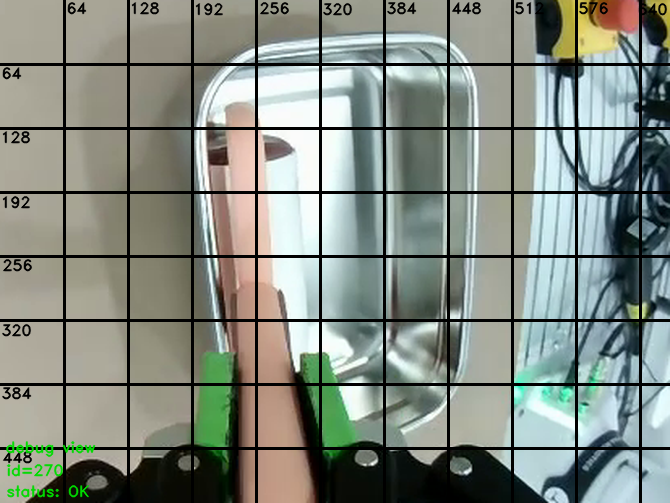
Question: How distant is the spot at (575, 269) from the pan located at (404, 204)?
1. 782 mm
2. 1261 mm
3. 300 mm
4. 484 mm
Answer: 4.

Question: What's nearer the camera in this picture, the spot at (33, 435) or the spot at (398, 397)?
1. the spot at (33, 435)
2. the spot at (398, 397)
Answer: 1.

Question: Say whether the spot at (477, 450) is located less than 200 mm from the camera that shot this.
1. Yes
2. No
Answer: 1.

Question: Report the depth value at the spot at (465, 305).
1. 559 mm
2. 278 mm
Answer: 2.

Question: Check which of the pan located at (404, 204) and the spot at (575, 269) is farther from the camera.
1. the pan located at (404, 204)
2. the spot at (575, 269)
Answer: 2.

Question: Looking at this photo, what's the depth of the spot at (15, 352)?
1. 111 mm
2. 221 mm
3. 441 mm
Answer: 2.

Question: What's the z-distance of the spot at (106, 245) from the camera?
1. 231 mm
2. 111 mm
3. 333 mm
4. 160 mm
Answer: 1.

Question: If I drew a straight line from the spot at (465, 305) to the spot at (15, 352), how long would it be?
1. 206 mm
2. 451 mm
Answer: 1.

